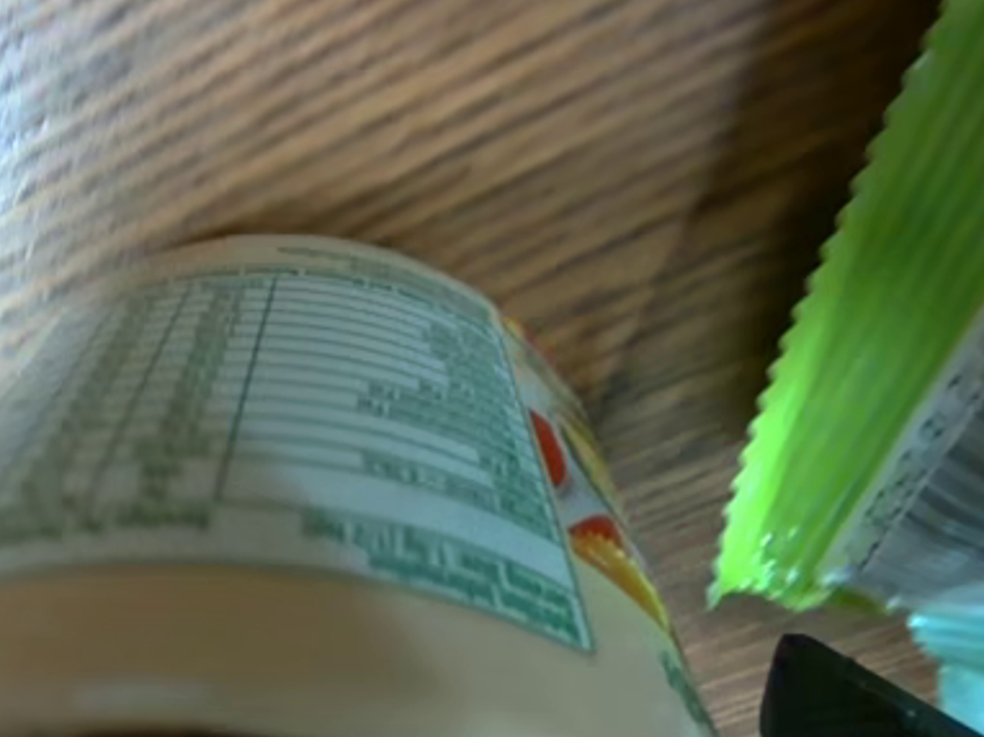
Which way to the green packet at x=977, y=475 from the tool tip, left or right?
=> right
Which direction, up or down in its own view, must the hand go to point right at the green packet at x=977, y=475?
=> up
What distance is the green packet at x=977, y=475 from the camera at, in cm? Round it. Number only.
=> 7
